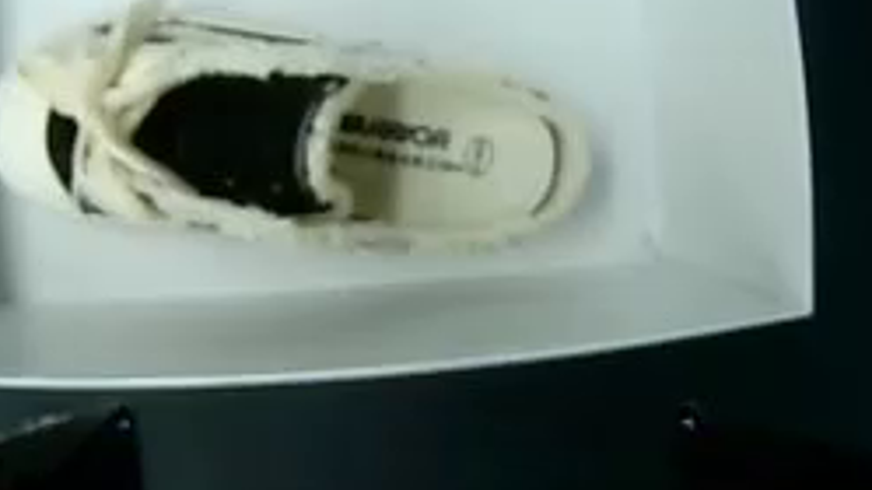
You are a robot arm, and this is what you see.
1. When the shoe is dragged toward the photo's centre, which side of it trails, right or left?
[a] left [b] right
[a] left
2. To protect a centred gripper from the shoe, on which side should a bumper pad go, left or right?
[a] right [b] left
[b] left
